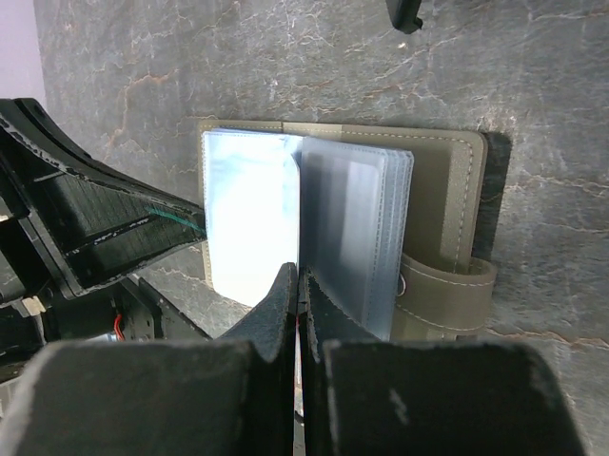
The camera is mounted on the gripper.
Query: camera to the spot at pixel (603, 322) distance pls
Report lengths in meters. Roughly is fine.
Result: 0.11 m
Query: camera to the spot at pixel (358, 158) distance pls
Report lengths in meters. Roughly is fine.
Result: 0.13 m
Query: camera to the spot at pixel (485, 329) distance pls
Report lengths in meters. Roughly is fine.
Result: 0.13 m
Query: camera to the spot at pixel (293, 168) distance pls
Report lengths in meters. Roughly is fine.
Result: 0.16 m
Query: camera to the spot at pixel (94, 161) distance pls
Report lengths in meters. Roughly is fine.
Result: 0.21 m
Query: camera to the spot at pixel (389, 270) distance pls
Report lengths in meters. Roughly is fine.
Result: 0.12 m
